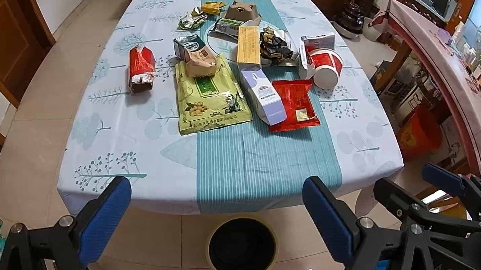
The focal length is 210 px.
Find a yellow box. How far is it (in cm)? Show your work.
Location: (249, 44)
Endpoints: (237, 44), (259, 45)
Size in pixels = √((259 − 237)² + (45 − 44)²) = 22 px
Actual size ≈ 4.0 cm
Depth = focal length × actual size ÷ size in pixels = 210 × 4.0 ÷ 22 = 38.2 cm
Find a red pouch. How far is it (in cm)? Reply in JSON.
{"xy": [296, 105], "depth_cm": 32.3}
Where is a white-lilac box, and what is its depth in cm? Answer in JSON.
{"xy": [264, 98], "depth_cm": 30.6}
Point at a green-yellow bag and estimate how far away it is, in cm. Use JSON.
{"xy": [209, 98], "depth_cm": 32.4}
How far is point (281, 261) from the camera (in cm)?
70.4
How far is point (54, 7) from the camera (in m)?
1.516
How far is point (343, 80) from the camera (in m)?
0.384
